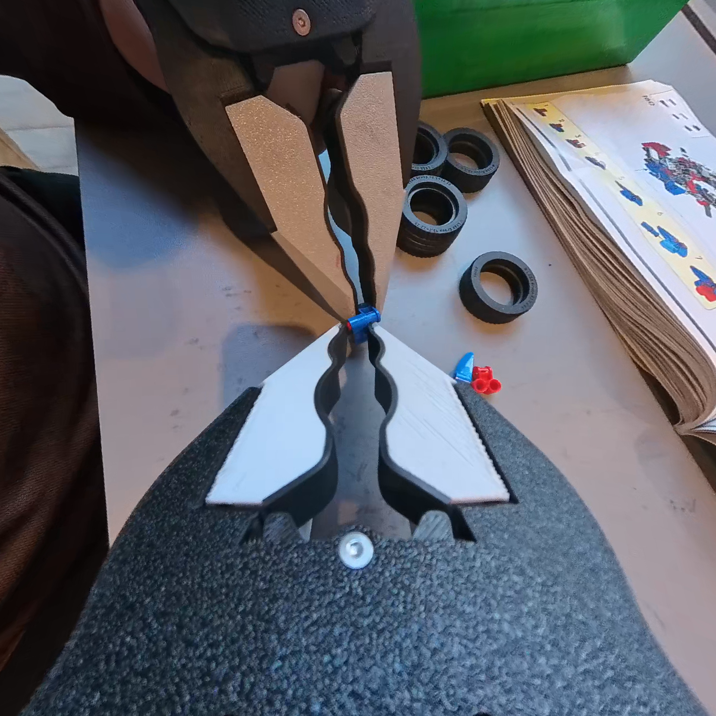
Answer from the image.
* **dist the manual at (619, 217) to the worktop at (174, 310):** 265 millimeters.
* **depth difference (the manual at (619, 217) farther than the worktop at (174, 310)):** 28 millimeters.
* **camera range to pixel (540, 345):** 183 millimeters.
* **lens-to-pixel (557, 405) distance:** 172 millimeters.
